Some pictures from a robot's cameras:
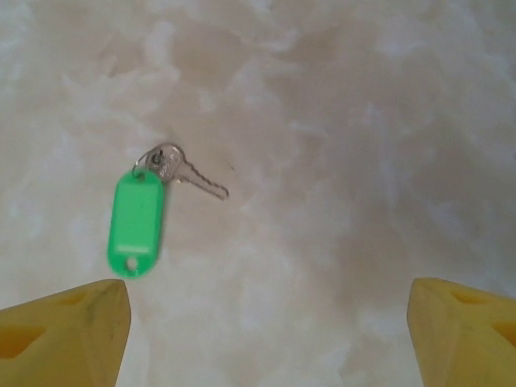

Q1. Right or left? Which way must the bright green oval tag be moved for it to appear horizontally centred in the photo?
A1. Right

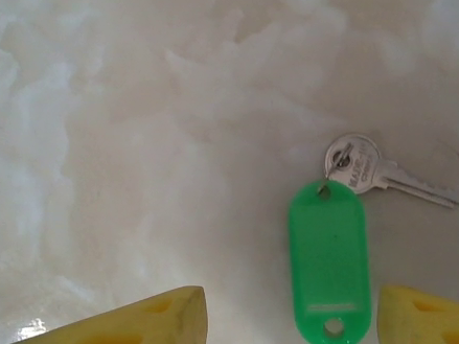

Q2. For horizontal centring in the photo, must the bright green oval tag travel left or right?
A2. Left

